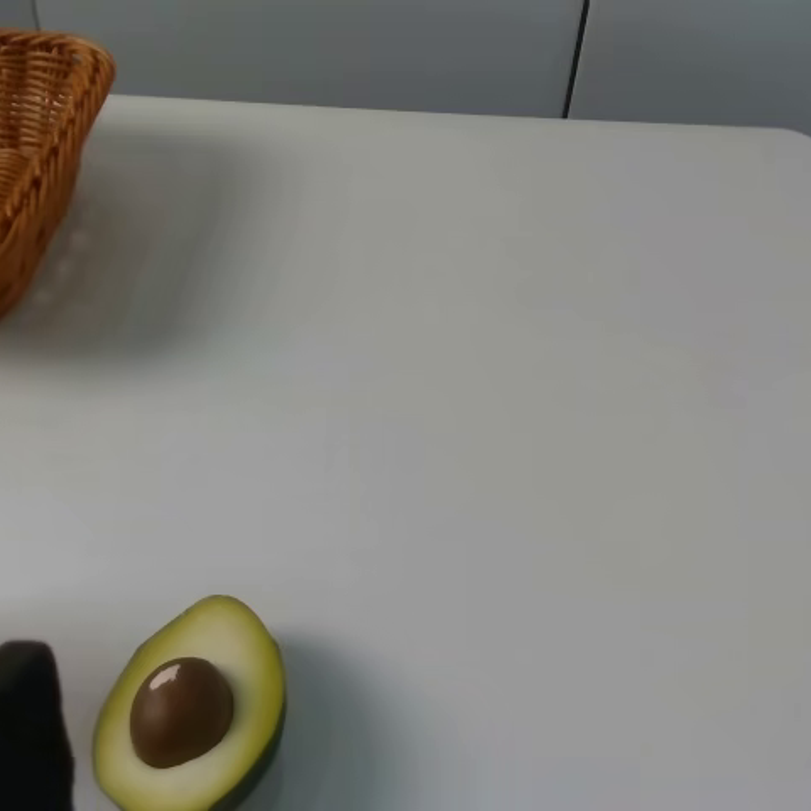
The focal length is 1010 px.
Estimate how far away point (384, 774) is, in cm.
37.5
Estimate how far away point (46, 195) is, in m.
0.488
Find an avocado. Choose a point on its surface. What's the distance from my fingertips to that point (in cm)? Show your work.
Where the fingertips would meet: at (460, 673), depth ≈ 12.0 cm
Avocado: at (193, 713), depth ≈ 33.6 cm
Forward = object depth - fingertip depth = 33.6 - 12.0 = 21.6 cm
Right of the fingertips ≈ -7.9 cm
Down from the fingertips ≈ 6.8 cm
Straight-line distance = √(forward² + right² + down²) = √(21.6² + (-7.9)² + 6.8²) = 24.0 cm
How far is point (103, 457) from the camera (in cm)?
46.0
